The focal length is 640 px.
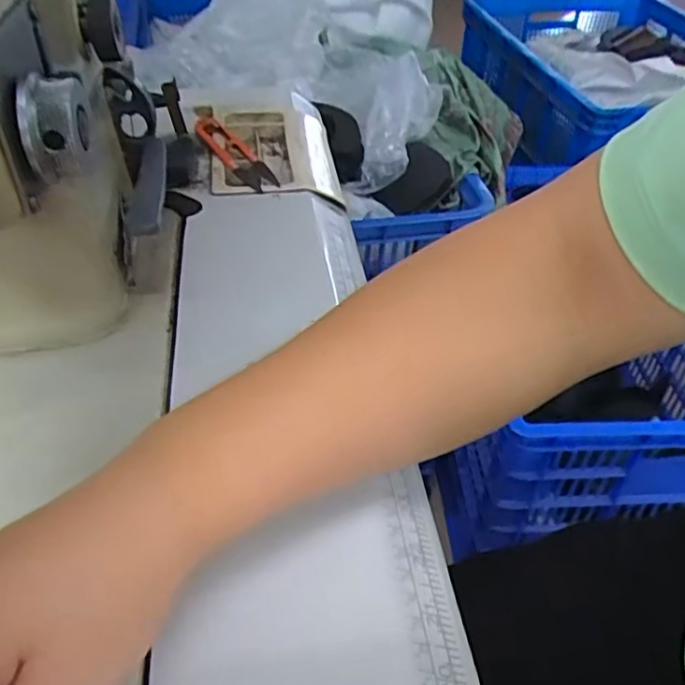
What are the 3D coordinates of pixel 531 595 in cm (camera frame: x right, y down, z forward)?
(12.7, 17.0, 43.0)

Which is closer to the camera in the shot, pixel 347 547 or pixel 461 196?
pixel 347 547

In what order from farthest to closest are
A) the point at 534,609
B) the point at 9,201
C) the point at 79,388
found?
the point at 534,609
the point at 79,388
the point at 9,201

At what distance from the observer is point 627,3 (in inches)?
66.68

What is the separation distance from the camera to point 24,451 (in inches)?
11.69

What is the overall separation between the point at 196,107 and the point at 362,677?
494 millimetres

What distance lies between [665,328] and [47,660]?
255 mm

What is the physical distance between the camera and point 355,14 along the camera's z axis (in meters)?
1.065

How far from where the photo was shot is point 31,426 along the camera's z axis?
0.307 meters

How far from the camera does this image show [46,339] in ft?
1.150

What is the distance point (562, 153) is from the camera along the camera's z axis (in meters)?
1.132

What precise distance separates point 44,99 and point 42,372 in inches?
6.16

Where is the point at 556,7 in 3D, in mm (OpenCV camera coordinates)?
(566, -886, 1696)

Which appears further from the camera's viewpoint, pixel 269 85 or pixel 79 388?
pixel 269 85

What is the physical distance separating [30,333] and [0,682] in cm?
20.5

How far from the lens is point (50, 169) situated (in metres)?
0.234

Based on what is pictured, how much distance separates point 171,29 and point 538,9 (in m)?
0.924

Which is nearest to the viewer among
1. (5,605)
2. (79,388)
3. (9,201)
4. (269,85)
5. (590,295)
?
(5,605)

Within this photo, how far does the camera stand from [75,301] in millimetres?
343

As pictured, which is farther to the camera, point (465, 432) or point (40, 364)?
point (40, 364)

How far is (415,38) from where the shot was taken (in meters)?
1.157

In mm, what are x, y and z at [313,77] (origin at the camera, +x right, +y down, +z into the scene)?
(-37, -340, 820)

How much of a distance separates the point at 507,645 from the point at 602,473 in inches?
17.28
